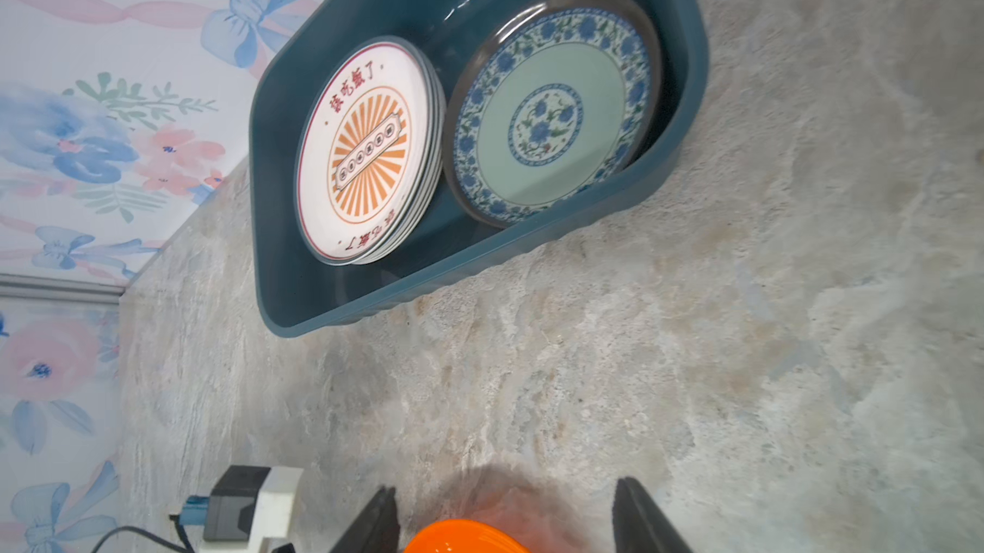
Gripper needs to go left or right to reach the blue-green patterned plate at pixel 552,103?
right
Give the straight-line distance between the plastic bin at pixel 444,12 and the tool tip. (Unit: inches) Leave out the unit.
14.2
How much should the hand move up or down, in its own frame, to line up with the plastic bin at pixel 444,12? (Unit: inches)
up: 6.1
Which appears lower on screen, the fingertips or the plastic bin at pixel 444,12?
the fingertips
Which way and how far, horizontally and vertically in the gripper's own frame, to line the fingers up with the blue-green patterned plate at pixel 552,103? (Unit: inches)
right: 1.3; up: 3.5
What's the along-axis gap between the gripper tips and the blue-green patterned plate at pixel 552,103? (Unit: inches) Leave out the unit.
8.5
